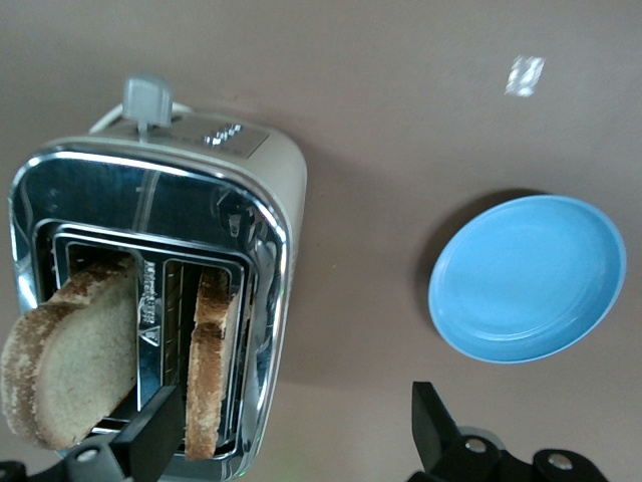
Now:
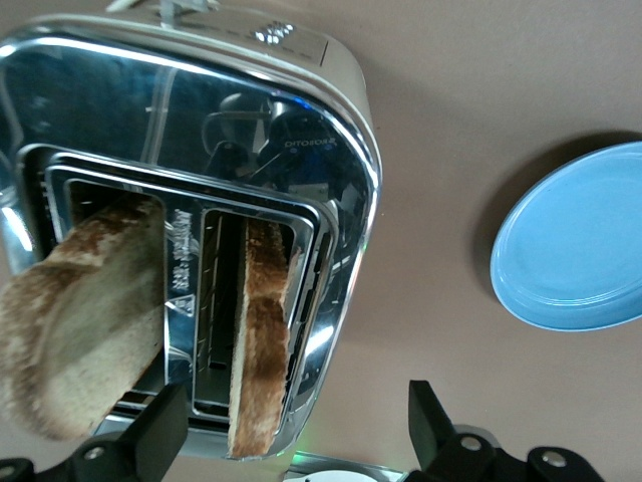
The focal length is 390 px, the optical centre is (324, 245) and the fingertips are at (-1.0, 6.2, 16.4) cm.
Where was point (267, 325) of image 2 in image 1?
[207, 340]
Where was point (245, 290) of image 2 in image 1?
[195, 318]
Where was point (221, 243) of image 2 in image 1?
[183, 288]
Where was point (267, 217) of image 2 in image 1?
[210, 263]
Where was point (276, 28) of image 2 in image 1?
[224, 130]
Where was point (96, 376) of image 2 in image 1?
[81, 395]
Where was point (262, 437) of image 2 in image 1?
[207, 432]
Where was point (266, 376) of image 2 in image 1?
[206, 378]
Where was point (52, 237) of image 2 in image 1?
[54, 287]
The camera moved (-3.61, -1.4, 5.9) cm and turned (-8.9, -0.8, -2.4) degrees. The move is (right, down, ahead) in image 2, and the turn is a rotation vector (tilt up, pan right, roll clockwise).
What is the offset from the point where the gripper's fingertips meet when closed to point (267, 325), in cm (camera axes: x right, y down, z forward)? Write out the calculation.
In image 1: (207, 340)
Lens distortion: small
With the camera's turn undone = (207, 340) rotated by (8.9, 0.8, 2.4) degrees = (213, 273)
Parallax in x = 213 - 267 = -54 px
Pixels from centre = 213 - 324 = -111 px
Depth = (focal length · move right - pixels from centre · move ahead) / parallax = (390 · (-3.61) - (-111) · 5.9) / (-54) = (-1407.9 - (-654.9)) / (-54) = -753 / (-54) = 13.9 cm
Right of the camera = (x - centre x) · depth / focal length = (267 - 324) · 13.9 / 390 = -2.0 cm
Down from the camera = (y - centre y) · depth / focal length = (325 - 245) · 13.9 / 390 = 2.9 cm
Offset = (right, down, depth) - fingertips = (-2.0, 2.9, 13.9) - (-1.0, 6.2, 16.4) = (-1.0, -3.3, -2.5) cm
Between the fingers? no
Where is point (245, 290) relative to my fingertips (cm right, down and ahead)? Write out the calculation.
In image 1: (195, 318)
Lens distortion: small
With the camera's turn undone = (195, 318) rotated by (8.9, 0.8, 2.4) degrees = (201, 251)
Parallax in x = 201 - 245 = -44 px
Pixels from centre = 201 - 324 = -123 px
Depth = (focal length · move right - pixels from centre · move ahead) / parallax = (390 · (-3.61) - (-123) · 5.9) / (-44) = (-1407.9 - (-725.7)) / (-44) = -682.2 / (-44) = 15.5 cm
Right of the camera = (x - centre x) · depth / focal length = (245 - 324) · 15.5 / 390 = -3.1 cm
Down from the camera = (y - centre y) · depth / focal length = (290 - 245) · 15.5 / 390 = 1.8 cm
Offset = (right, down, depth) - fingertips = (-3.1, 1.8, 15.5) - (-1.0, 6.2, 16.4) = (-2.1, -4.4, -0.9) cm
Between the fingers? no
